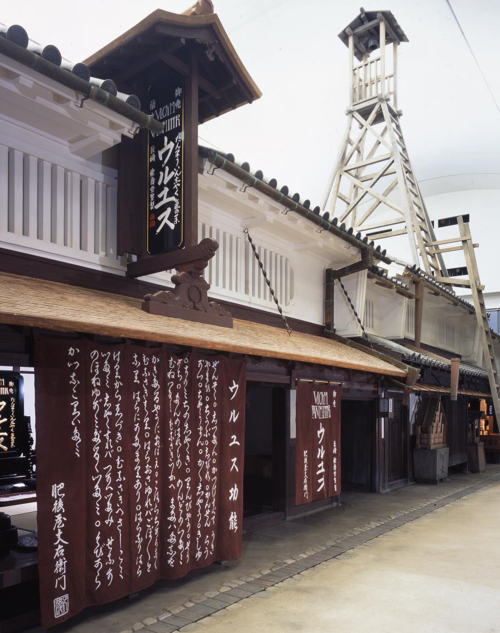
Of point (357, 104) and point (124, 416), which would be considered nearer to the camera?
point (124, 416)

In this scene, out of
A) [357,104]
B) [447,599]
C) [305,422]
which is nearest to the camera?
[447,599]

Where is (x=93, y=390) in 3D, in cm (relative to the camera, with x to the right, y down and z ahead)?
(-148, 70, 511)

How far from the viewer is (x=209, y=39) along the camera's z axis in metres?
5.90

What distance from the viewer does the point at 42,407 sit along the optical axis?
15.4 feet

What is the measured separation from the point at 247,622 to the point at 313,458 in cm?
411

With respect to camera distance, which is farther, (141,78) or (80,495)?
(141,78)

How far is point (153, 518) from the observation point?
565 centimetres

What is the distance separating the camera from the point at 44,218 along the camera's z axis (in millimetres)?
5552

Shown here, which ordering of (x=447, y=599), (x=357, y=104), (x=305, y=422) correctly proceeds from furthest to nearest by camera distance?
(x=357, y=104) → (x=305, y=422) → (x=447, y=599)

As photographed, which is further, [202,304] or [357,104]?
[357,104]

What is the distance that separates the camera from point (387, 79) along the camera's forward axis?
60.6 ft

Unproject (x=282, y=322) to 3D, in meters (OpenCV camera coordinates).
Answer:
(0.57, 0.11, 9.52)

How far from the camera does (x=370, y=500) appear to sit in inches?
461

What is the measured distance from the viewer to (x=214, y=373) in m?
6.61

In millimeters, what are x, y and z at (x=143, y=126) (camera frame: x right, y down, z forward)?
(-1071, -1914, 5404)

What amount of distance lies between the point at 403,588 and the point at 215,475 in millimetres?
2488

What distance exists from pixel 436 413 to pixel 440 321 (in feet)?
16.5

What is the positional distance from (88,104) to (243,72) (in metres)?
2.22

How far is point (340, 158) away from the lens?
18116 mm

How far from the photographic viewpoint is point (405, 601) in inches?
230

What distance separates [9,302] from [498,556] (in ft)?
24.2

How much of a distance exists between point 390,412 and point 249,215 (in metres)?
6.68
